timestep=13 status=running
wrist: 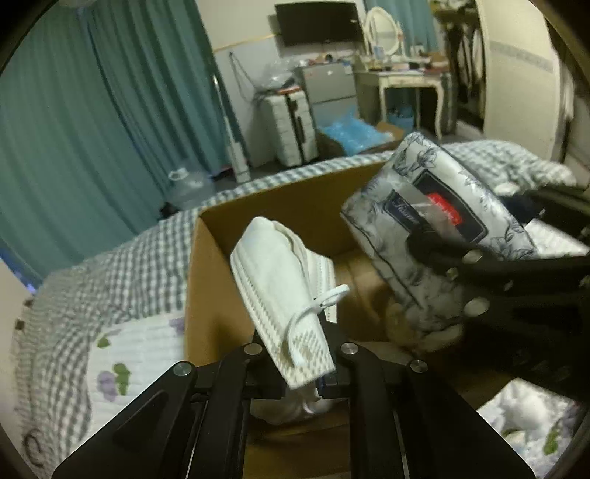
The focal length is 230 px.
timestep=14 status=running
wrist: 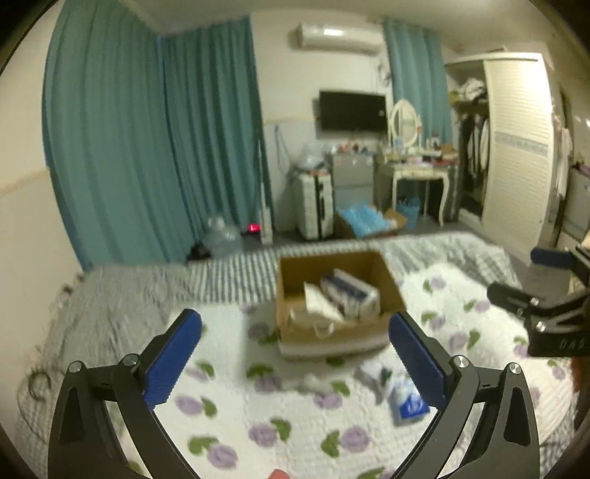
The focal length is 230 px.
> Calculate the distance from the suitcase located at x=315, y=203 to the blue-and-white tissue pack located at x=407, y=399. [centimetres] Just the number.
178.0
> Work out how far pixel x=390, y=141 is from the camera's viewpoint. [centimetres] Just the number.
206.0
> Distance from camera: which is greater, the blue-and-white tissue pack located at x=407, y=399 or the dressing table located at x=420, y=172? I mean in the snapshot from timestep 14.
dressing table
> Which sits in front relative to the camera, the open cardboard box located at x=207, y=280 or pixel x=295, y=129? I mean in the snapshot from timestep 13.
open cardboard box located at x=207, y=280
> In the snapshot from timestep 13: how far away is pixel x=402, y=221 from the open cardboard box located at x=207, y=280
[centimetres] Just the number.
14.1
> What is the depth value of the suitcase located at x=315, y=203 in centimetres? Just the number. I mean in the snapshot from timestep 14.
193.0
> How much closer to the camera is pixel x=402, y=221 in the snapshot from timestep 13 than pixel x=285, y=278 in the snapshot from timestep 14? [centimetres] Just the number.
38.9
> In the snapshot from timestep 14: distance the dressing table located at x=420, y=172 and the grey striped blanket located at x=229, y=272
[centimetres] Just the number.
207.6
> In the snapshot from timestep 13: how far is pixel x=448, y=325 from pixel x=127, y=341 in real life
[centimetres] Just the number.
34.8
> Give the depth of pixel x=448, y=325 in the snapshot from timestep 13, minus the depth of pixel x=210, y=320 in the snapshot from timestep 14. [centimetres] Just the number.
-37.3
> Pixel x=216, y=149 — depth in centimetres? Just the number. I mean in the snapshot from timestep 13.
185.3
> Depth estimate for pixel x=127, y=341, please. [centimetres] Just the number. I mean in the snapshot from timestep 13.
23.0
